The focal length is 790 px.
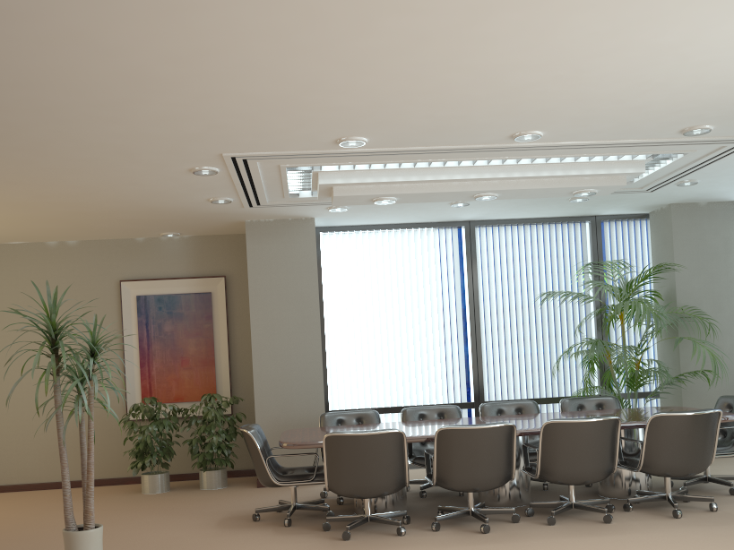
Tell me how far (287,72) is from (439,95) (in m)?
1.05

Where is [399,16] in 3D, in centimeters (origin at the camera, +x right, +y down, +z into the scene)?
(15, -122, 389)

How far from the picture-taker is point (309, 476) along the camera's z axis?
266 inches

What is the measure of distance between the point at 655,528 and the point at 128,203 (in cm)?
559

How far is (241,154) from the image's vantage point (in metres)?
6.18

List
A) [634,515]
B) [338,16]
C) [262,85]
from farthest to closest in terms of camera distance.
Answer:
1. [634,515]
2. [262,85]
3. [338,16]

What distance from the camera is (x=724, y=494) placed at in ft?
23.1

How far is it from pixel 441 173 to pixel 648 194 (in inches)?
120

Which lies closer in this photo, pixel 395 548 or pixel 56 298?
pixel 56 298

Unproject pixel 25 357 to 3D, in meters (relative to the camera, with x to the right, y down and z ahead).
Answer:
(-4.19, 1.02, 9.64)

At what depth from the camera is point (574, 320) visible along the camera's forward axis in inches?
394

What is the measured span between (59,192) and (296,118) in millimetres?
2899

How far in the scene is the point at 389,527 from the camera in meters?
6.40

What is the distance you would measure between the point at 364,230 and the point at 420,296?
1.09m

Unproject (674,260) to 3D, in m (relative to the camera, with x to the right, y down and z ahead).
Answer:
(3.65, -0.17, 9.43)

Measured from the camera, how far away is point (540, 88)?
505 centimetres

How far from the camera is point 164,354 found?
9729 mm

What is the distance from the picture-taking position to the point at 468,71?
15.3ft

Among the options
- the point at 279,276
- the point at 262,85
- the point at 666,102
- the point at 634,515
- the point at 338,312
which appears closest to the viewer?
the point at 262,85

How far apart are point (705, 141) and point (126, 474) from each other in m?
7.38

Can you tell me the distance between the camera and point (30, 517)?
770 cm

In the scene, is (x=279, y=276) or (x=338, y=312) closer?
(x=279, y=276)
